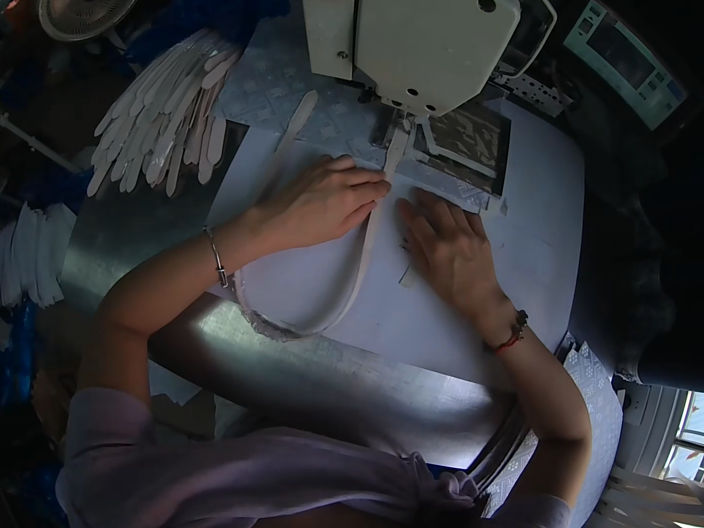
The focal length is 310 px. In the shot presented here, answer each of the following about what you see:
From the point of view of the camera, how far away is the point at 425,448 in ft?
1.105

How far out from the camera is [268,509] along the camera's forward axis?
156mm

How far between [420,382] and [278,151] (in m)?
0.335

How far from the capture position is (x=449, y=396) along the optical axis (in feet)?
1.118

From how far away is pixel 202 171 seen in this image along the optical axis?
0.352 metres

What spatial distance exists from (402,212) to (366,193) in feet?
0.207

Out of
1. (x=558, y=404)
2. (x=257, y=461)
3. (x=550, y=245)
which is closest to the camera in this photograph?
(x=257, y=461)

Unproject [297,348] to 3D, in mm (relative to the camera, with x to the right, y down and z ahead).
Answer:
(-62, 96, 336)

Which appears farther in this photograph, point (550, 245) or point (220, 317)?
point (550, 245)

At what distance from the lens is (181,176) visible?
35.8 centimetres

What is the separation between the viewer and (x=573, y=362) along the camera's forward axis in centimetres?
33.2

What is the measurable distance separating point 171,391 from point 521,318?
122.6cm

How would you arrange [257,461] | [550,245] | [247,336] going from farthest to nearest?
[550,245]
[247,336]
[257,461]

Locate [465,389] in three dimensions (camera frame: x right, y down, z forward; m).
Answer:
(0.145, 0.157, 0.341)

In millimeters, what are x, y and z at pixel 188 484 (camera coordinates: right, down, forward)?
(-114, 157, 150)

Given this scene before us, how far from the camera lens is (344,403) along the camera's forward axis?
0.338m

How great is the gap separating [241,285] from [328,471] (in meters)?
0.225

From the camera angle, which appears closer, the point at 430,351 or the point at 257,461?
the point at 257,461

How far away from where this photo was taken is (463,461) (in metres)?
0.332

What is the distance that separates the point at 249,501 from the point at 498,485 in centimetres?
34.0

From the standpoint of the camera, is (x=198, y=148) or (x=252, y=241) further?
(x=198, y=148)

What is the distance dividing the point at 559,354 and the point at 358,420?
0.970ft

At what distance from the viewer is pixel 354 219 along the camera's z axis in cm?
33.0
